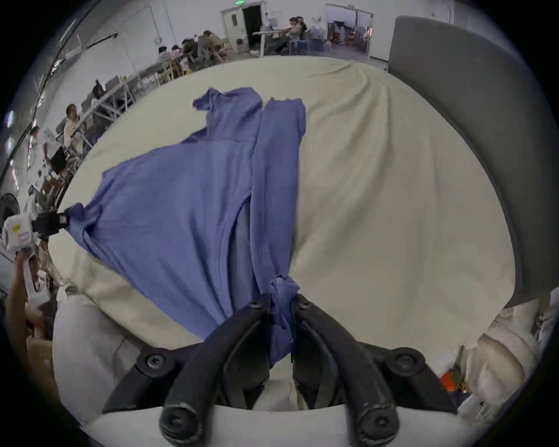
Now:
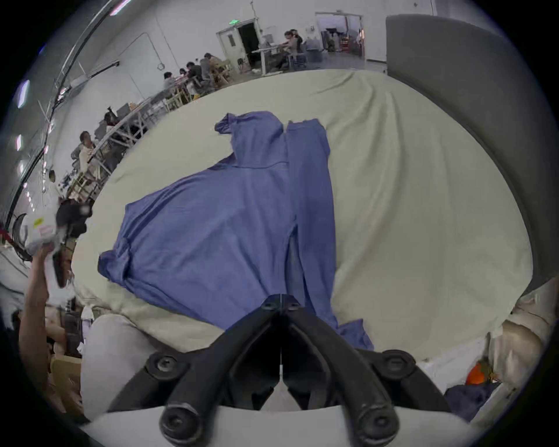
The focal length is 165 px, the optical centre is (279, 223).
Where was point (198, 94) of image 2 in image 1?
[190, 70]
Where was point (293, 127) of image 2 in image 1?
[273, 104]
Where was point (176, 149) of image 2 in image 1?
[155, 121]
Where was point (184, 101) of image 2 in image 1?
[175, 76]
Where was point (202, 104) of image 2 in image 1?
[190, 79]
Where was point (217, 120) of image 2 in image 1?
[201, 94]
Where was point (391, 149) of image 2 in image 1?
[375, 138]
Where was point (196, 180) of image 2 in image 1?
[166, 153]
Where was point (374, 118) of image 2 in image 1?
[363, 107]
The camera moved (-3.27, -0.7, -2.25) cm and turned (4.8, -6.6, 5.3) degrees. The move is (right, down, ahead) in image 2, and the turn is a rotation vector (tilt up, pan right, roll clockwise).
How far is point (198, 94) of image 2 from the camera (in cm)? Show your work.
Match in image 1: (190, 70)
Lens distortion: too large to triangulate
Depth by eye ≈ 323.6 cm
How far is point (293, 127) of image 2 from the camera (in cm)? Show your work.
Match in image 1: (273, 104)
Lens distortion: too large to triangulate
Depth by eye ≈ 36.9 cm
